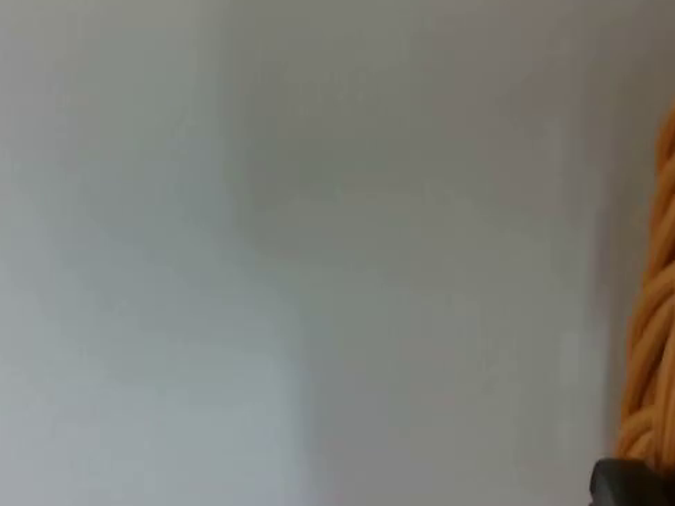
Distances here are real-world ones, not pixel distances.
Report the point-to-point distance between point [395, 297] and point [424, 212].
Approximately 1.8 cm.
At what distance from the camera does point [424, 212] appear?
Approximately 15.3 cm.
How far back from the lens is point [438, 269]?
Approximately 15.9 cm.
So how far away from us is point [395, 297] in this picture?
Approximately 16.0 cm.
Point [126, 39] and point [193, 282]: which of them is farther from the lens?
Point [193, 282].
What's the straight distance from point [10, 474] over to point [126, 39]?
Approximately 8.5 cm.
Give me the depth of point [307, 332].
Approximately 16.0 cm.
